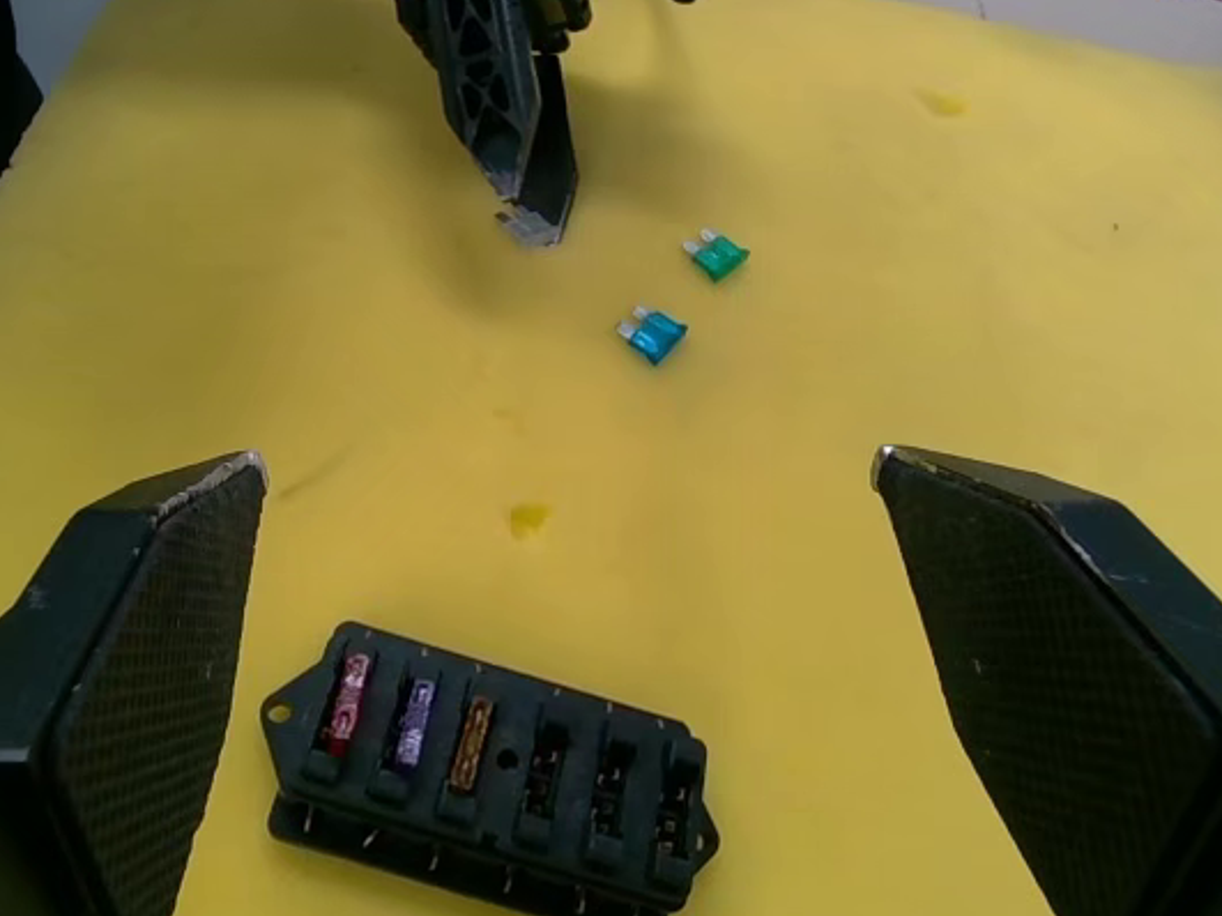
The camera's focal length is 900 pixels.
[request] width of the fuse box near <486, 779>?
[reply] 47 mm
